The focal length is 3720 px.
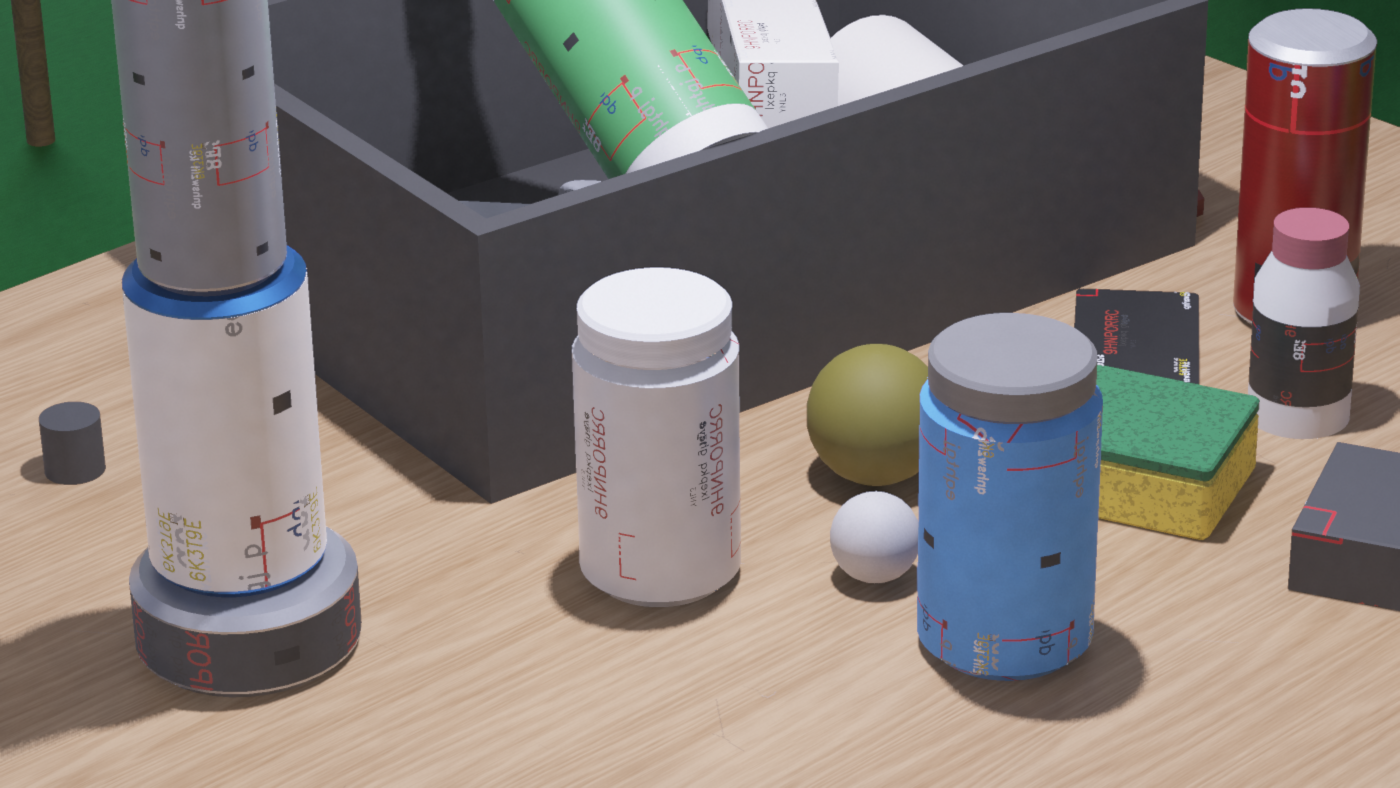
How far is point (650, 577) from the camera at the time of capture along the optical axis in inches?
55.41

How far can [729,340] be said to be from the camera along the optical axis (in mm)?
1393

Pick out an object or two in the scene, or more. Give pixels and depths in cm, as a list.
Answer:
- card (1142, 330): 161.1 cm

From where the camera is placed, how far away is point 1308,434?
1.53 meters

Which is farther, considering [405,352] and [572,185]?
[572,185]

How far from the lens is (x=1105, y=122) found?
1618 millimetres

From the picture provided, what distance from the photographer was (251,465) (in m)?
1.34

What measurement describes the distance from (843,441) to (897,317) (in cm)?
13.1

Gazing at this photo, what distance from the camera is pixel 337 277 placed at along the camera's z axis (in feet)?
5.07

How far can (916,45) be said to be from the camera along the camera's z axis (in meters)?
1.69

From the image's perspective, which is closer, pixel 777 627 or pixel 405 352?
pixel 777 627

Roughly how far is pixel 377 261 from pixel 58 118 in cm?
224.1

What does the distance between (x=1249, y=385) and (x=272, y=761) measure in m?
0.45

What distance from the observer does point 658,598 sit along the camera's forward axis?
1.41 m

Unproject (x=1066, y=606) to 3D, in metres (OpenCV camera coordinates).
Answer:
(0.134, 0.078, 1.358)

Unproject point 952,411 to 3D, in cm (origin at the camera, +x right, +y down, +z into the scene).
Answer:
(9.0, 0.6, 132.8)

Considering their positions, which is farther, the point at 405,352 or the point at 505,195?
the point at 505,195

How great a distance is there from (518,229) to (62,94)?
2.37 metres
